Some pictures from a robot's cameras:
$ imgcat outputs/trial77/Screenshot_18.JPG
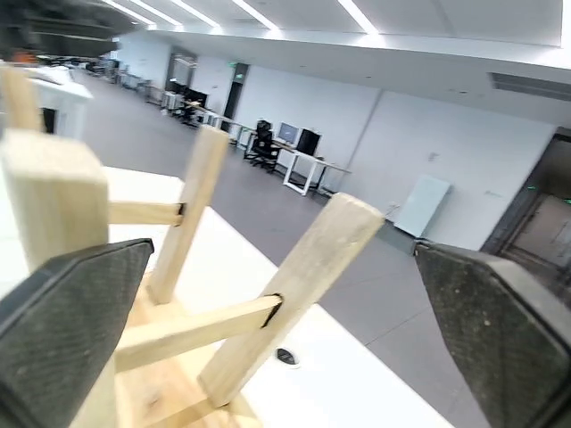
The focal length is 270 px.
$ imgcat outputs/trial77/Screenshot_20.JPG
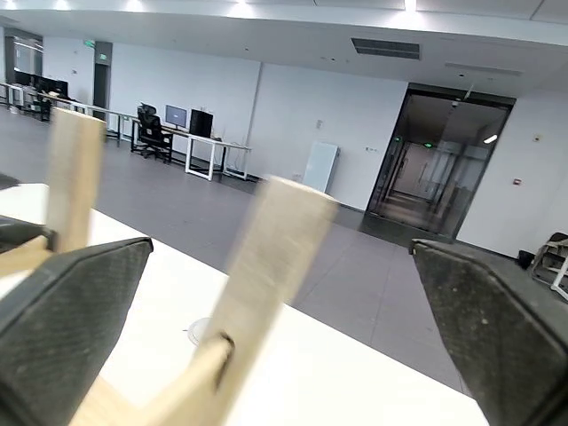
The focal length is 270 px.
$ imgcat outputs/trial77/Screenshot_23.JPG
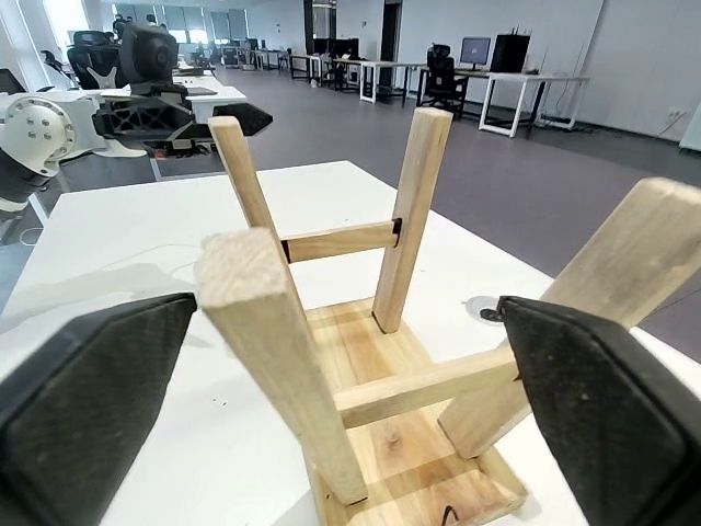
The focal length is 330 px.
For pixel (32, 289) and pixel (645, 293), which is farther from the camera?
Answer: pixel (32, 289)
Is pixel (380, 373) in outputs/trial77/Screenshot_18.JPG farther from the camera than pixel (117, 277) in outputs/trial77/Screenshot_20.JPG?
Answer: yes
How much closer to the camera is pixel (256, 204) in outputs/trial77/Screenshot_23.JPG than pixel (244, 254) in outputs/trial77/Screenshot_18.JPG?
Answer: 34.6 centimetres
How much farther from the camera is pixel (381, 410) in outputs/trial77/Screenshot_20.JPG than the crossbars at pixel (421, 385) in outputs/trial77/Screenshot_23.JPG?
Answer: 15.2 centimetres
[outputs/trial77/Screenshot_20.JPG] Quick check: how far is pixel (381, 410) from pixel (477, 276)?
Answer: about 30.8 centimetres
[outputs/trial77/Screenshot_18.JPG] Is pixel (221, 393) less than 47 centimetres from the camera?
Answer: yes
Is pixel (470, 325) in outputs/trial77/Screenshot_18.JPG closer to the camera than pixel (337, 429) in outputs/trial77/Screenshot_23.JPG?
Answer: yes
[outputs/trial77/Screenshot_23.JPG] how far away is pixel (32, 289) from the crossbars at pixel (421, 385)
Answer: about 50.7 centimetres
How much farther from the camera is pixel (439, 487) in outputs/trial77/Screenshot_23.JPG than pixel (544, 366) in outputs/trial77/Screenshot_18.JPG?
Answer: 16.9 centimetres
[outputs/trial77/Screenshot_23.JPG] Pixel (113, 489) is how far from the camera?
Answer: about 7.1 centimetres
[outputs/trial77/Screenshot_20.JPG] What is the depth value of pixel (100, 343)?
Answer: about 7.0 centimetres
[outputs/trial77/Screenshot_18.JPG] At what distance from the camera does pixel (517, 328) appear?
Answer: about 5.4 centimetres
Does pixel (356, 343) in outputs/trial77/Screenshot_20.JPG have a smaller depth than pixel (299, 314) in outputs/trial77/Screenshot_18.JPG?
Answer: no
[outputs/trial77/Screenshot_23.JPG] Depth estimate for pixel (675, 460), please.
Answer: about 5.1 centimetres
